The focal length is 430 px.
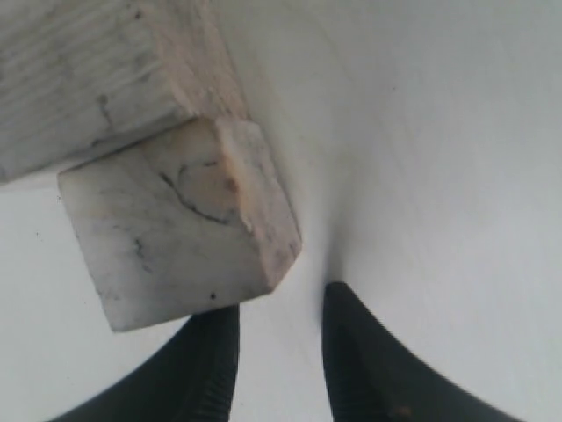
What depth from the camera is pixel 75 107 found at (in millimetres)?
79

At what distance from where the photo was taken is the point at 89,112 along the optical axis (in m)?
0.079

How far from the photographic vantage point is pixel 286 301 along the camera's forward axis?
129 mm

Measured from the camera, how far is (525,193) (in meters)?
0.112

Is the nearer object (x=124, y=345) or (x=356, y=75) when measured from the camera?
(x=356, y=75)

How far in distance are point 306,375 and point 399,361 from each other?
58 millimetres

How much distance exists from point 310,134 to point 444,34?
0.141ft

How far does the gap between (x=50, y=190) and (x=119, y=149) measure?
0.075 m

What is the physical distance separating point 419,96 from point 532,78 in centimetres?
2.7

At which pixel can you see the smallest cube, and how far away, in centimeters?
(180, 238), 8.6 centimeters

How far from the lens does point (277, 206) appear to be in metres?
0.113

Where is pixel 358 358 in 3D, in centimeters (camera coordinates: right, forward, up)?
(1.5, 8.0, -3.0)

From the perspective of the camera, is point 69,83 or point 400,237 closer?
point 69,83

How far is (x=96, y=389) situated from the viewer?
0.488ft

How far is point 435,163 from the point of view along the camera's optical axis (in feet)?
0.380

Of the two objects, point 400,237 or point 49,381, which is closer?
point 400,237

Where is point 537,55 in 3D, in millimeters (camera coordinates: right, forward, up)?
(64, 108, 34)

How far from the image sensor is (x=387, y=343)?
0.281 ft
